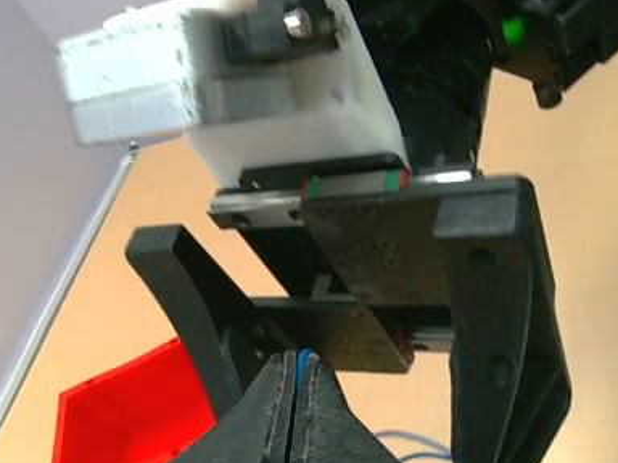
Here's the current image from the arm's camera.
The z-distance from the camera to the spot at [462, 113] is 22.3 cm.
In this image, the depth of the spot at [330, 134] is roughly 16.2 cm.
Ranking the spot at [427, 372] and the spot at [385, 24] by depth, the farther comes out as the spot at [427, 372].
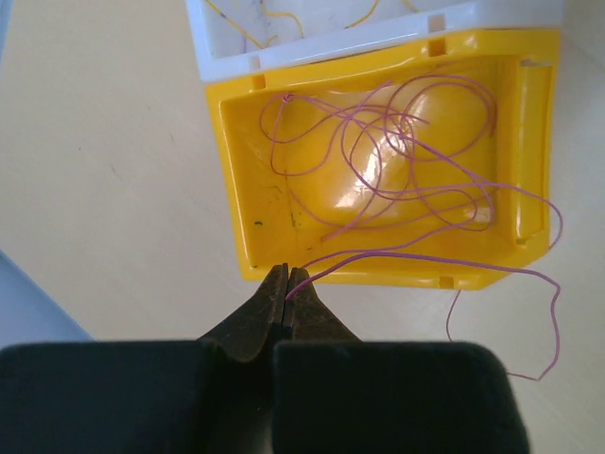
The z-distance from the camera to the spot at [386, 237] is 25.6 cm.
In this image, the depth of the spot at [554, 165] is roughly 22.5 cm.
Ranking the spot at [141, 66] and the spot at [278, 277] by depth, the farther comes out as the spot at [141, 66].
